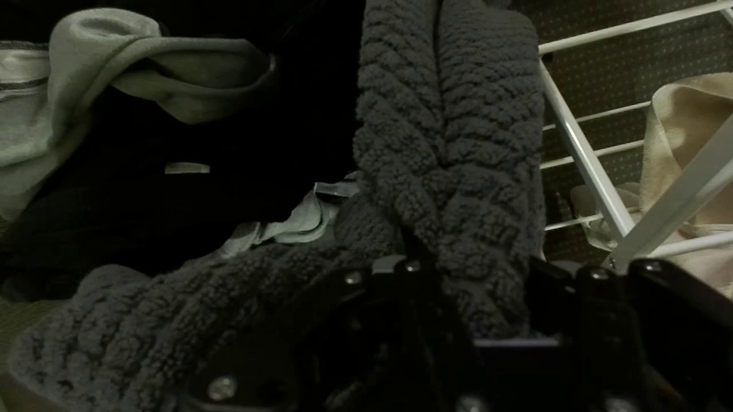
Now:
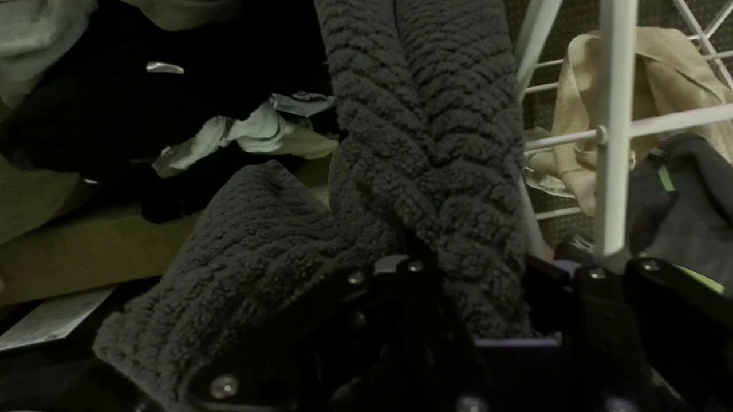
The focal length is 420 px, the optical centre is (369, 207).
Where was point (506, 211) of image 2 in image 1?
moved
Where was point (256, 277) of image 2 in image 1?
moved
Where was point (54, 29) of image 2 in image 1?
[51, 132]
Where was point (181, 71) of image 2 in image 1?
[206, 169]
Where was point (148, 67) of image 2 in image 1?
[166, 169]
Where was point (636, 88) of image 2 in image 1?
out of view
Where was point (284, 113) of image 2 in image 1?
[325, 196]
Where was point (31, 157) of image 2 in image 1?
[23, 286]
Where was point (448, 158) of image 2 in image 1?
moved
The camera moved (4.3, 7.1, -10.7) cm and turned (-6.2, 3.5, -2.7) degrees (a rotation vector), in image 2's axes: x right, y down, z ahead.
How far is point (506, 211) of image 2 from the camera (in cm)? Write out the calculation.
Match in image 1: it moved, so can't triangulate
Depth by eye ≈ 13.2 cm
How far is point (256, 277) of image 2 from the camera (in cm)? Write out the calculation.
Match in image 1: it moved, so can't triangulate
Depth by eye ≈ 14.0 cm
